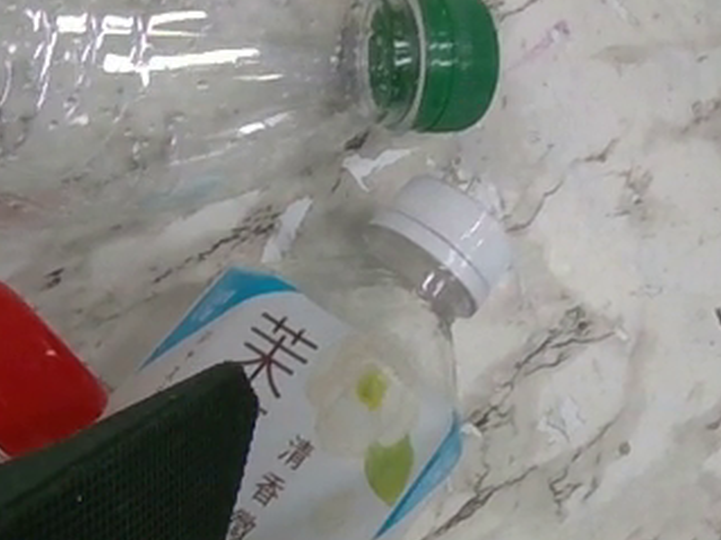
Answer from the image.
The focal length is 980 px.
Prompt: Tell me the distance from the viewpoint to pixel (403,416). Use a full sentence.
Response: The estimated depth of pixel (403,416) from the camera is 0.188 m.

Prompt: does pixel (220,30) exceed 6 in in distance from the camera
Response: yes

